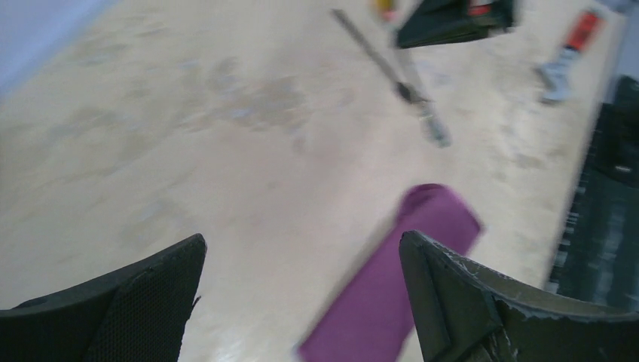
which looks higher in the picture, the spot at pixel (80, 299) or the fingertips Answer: the fingertips
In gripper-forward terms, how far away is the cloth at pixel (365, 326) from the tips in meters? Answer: 0.041 m
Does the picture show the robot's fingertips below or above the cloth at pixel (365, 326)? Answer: above
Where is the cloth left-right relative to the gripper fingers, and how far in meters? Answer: 0.052 m right
